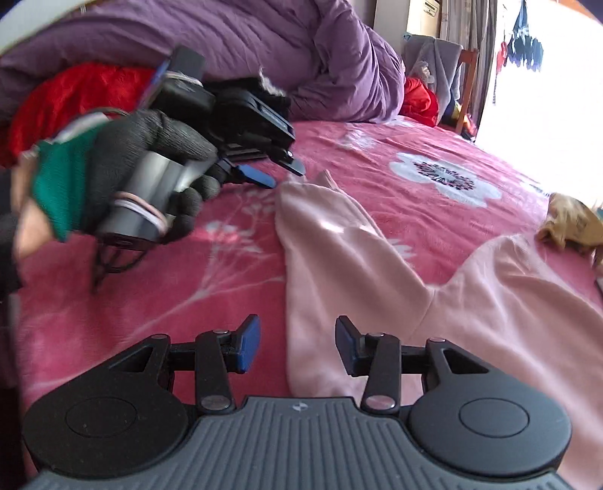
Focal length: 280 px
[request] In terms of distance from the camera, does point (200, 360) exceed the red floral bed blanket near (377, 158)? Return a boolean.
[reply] False
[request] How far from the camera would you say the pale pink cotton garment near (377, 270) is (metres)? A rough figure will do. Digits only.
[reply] 0.21
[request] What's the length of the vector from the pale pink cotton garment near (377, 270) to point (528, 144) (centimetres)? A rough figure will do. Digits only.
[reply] 337
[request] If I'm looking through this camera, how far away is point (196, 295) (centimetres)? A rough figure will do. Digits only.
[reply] 19
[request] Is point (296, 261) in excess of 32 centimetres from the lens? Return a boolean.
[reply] False
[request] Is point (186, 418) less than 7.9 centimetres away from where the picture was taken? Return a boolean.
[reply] True
